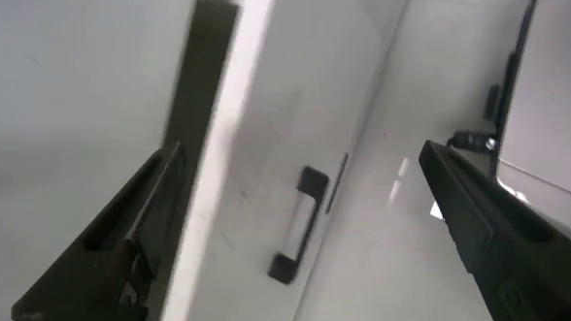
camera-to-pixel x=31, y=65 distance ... 0.128 m
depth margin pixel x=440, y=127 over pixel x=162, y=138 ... 0.430 m
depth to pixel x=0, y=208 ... 0.133 m
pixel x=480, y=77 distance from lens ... 0.601 m
